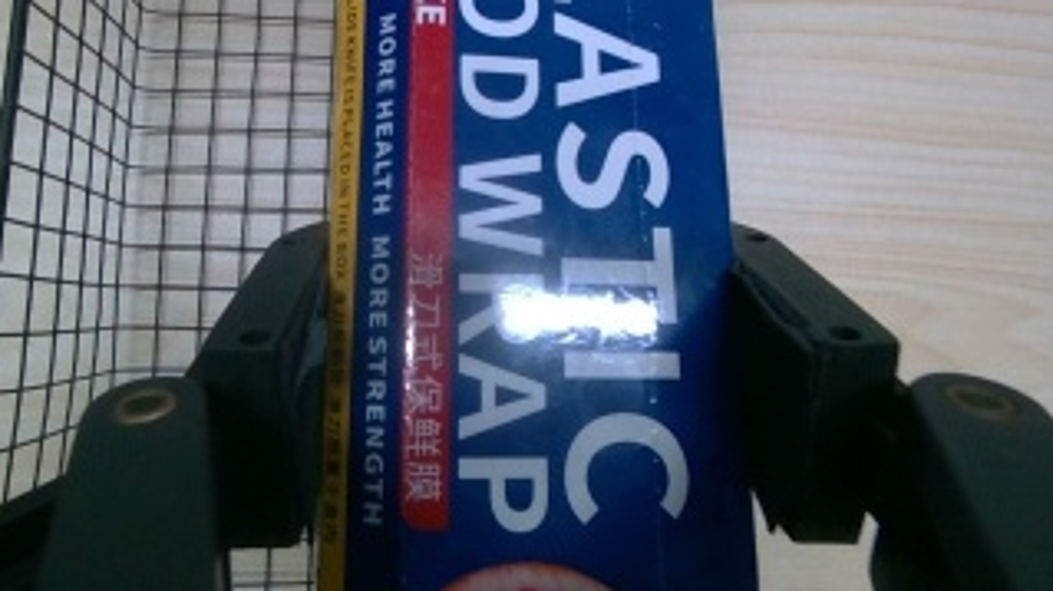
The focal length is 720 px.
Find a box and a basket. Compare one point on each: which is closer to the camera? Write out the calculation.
Box: at (539, 500), depth ≈ 8.0 cm
Basket: at (169, 57), depth ≈ 24.0 cm
Depths: 8.0 < 24.0
Closer to the camera: box
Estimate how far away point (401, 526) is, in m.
0.08
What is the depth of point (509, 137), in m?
0.09
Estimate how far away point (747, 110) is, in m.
0.25
